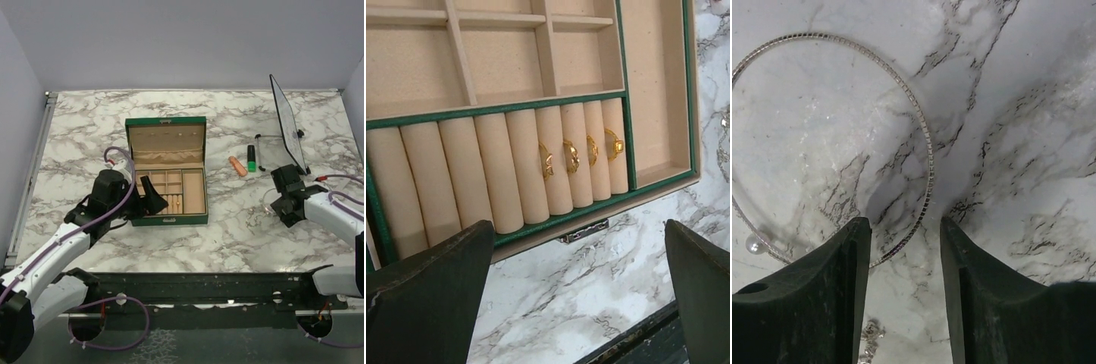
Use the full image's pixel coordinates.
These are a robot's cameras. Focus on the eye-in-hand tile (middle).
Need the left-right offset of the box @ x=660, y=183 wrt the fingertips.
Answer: right by 0.056 m
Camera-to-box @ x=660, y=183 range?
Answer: 0.240 m
